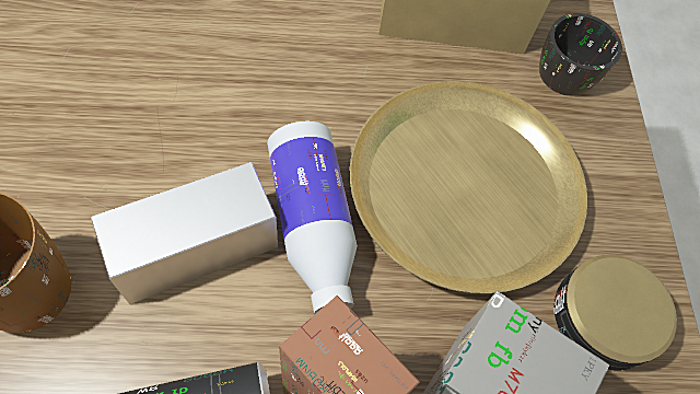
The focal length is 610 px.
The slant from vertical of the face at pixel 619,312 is 90 deg.
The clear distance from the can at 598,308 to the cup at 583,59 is 172 millimetres.
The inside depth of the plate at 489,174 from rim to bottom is 18 millimetres.
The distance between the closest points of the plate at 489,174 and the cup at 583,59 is 45 millimetres.
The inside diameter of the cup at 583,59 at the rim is 60 millimetres.
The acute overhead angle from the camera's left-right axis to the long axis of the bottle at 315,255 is 78 deg.
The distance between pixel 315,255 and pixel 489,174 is 186 millimetres.
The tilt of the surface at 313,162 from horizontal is 8 deg.
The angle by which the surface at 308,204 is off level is 13 deg.
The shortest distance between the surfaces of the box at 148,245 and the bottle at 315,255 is 5 millimetres.
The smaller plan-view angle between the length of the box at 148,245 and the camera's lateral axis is 25 deg.
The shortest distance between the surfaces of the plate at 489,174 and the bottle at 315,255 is 6 millimetres.
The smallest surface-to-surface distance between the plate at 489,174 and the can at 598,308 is 10 millimetres.
